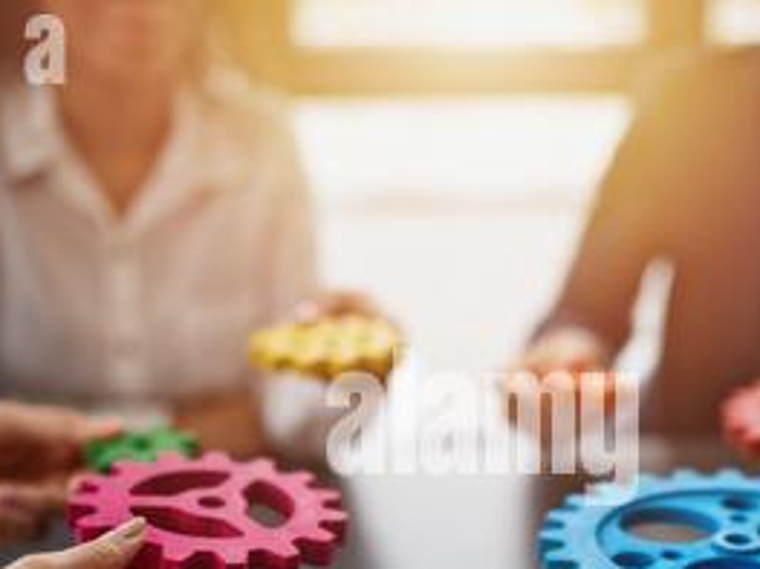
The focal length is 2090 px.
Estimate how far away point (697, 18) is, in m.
2.096
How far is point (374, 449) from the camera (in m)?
1.347
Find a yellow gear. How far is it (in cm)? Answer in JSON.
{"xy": [327, 348], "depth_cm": 130.7}
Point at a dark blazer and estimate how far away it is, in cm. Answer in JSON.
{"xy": [749, 203], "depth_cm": 169.4}
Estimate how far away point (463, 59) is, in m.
2.185
